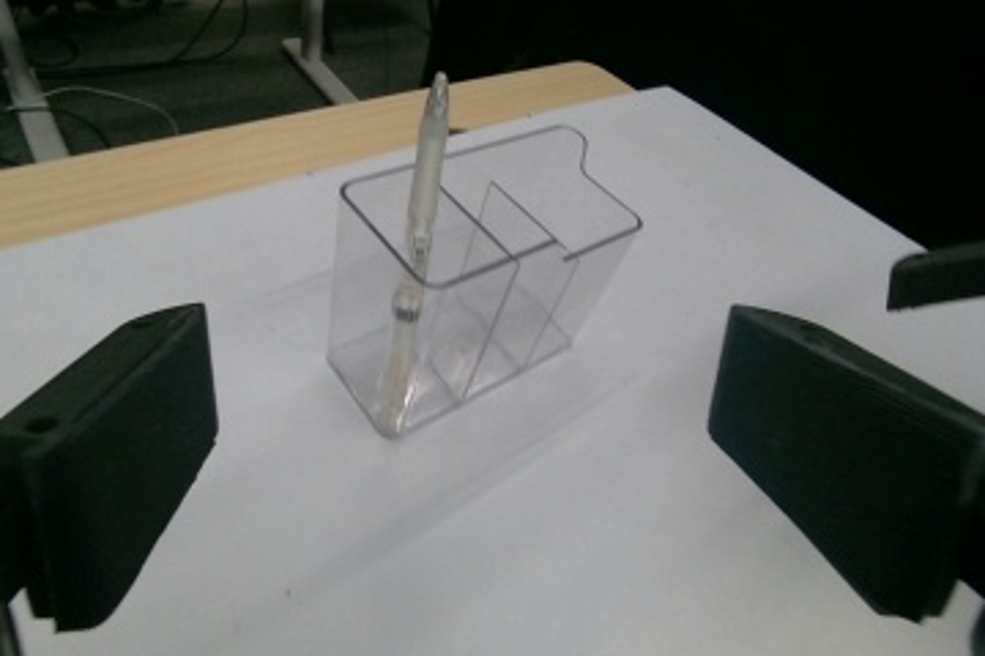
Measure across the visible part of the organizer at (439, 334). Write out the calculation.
Actual span: about 14.4 cm
Edge pixels: (330, 334), (600, 189)
Span in pixels = sqrt((600 - 330)^2 + (334 - 189)^2) = 306 px
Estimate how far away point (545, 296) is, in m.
0.255
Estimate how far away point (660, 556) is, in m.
0.257
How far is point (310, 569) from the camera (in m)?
0.228
